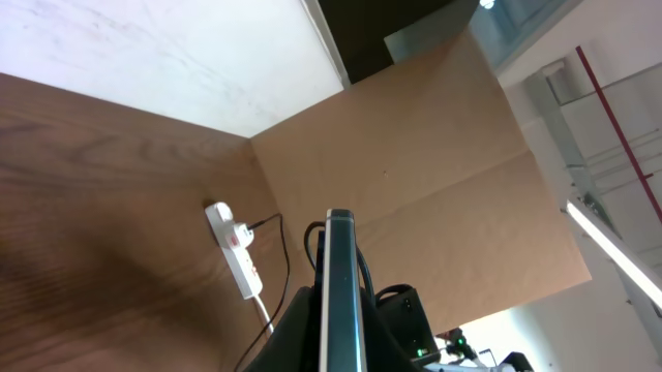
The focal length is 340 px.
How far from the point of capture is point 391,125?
102.4cm

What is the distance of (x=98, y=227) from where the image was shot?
0.43 metres

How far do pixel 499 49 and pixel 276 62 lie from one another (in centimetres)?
279.0

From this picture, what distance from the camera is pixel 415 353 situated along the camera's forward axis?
10.99 inches

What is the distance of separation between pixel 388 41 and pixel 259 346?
0.92 m

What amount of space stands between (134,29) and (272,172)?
70.2 centimetres

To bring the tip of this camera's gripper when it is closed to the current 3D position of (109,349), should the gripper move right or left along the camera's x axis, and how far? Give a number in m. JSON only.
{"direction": "left", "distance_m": 0.253}

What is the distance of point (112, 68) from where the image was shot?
0.48 meters

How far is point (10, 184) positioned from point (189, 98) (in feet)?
1.20

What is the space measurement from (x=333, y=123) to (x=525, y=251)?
68.3 cm

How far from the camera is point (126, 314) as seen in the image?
1.364 ft

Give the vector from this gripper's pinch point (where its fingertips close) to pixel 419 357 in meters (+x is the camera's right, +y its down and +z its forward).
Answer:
(0.072, 0.109, 0.183)

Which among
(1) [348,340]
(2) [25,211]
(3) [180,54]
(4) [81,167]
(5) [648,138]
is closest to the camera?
(1) [348,340]

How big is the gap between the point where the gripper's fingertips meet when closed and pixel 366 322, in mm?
27

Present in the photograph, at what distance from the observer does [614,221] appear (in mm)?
2663

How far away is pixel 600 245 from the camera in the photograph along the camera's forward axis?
8.940 ft

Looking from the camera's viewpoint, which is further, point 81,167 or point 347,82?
point 347,82

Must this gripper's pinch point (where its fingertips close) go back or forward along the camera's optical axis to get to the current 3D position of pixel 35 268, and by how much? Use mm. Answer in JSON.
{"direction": "forward", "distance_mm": 246}

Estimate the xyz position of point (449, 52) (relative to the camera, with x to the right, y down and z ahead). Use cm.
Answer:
(33.7, -39.1, 97.6)

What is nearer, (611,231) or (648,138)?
(648,138)

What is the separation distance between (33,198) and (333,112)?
0.81 meters

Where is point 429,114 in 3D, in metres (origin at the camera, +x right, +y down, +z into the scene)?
(0.285, -0.214, 0.999)

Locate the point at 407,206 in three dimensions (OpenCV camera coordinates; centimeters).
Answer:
(22.2, 6.1, 102.5)

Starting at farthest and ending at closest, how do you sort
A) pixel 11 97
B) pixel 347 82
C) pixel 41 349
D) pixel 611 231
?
pixel 611 231, pixel 347 82, pixel 11 97, pixel 41 349

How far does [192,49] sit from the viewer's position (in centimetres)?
51.0

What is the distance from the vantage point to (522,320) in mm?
3047

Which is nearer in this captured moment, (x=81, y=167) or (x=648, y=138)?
(x=81, y=167)
